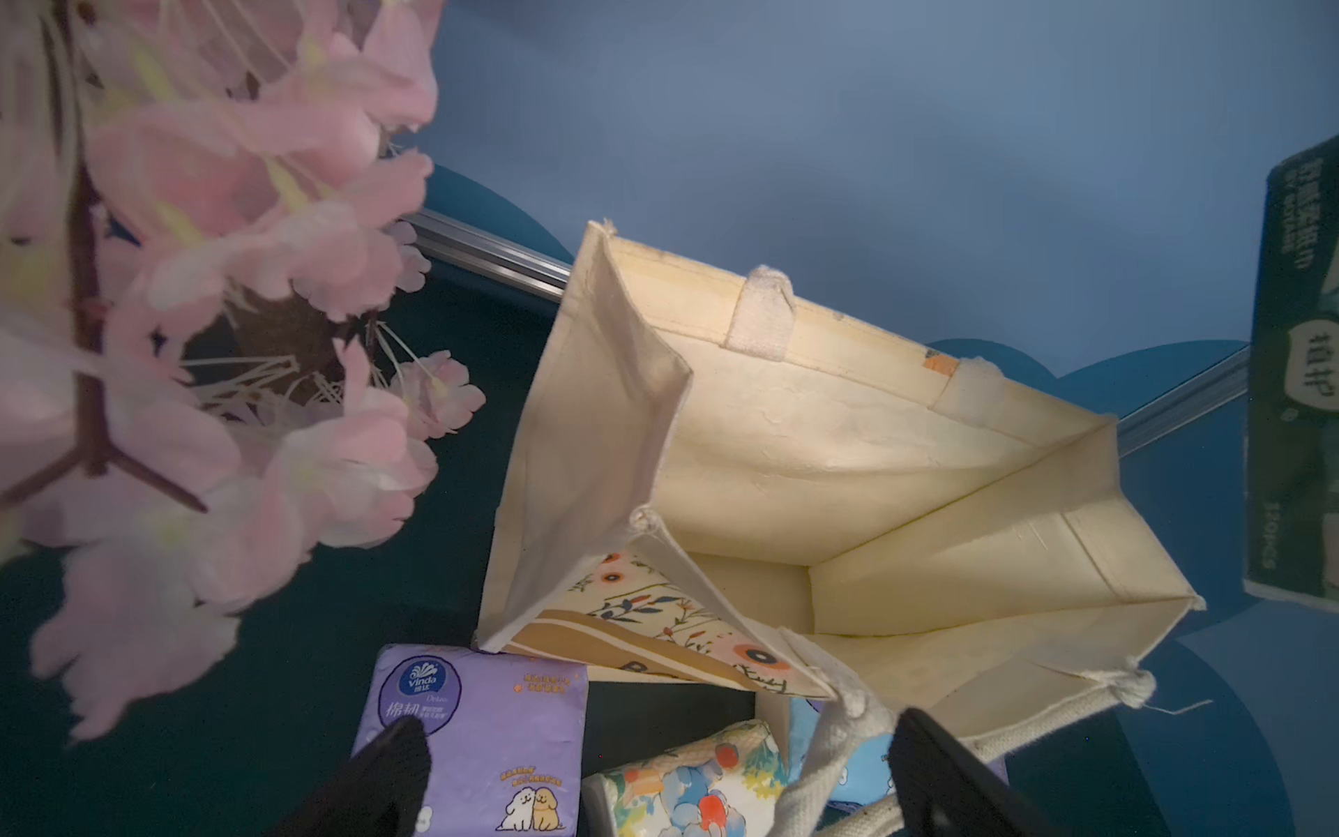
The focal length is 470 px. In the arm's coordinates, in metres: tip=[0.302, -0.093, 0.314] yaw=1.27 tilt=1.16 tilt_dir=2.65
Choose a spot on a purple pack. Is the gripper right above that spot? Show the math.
Purple pack: at (478, 725)
Going straight down, the gripper lands at: (502, 772)
Gap right in the picture ≈ -0.018 m
Gap up in the picture ≈ 0.022 m
Picture right, in the arm's axes = (cos(yaw), sin(yaw)) = (cos(1.27), sin(1.27)) = (0.296, 0.955)
Picture up, in the arm's axes = (-sin(yaw), cos(yaw)) = (-0.955, 0.296)
Move = gap right * picture right + gap up * picture up = -0.018 * (0.296, 0.955) + 0.022 * (-0.955, 0.296) = (-0.026, -0.011) m
Goal = tip + move = (0.302, -0.093) + (-0.026, -0.011) = (0.276, -0.104) m
Distance to move = sqrt((-0.026)^2 + (-0.011)^2) = 0.028 m
Lined up (within 0.02 m)? 0.028 >= 0.02, so no
